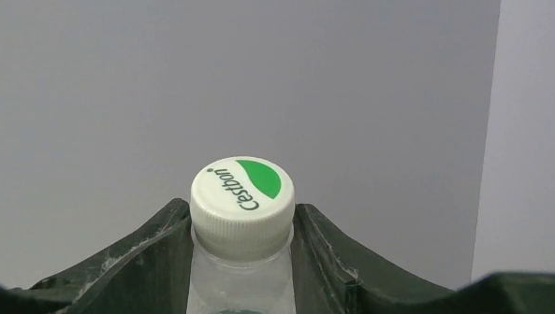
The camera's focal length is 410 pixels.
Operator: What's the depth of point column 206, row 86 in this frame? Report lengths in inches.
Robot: about 16.1 in
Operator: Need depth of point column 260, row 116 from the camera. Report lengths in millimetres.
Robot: about 434 mm
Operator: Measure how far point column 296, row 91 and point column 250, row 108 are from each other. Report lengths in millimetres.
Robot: about 51 mm
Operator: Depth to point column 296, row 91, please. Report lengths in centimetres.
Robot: about 42.5 cm
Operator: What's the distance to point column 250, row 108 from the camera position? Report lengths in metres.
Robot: about 0.428 m
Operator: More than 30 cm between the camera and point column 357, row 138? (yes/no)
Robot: yes
